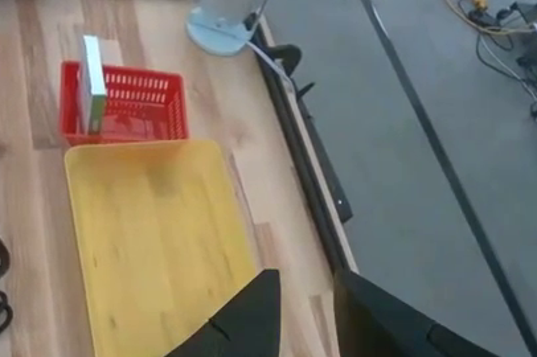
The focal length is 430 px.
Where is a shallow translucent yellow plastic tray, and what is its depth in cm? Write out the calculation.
Pixel: (167, 261)
Endpoints: (81, 261), (245, 235)
Size in the image = √((245 - 81)² + (261 - 235)²) = 166 px
Physical size ≈ 20.3 cm
Distance = focal length · physical size / size in the image = 430 · 20.3 / 166 = 52.6 cm
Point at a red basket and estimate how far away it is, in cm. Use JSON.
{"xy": [147, 105], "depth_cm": 61.3}
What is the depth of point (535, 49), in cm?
278.8
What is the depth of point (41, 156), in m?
0.532
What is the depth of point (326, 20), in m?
2.285
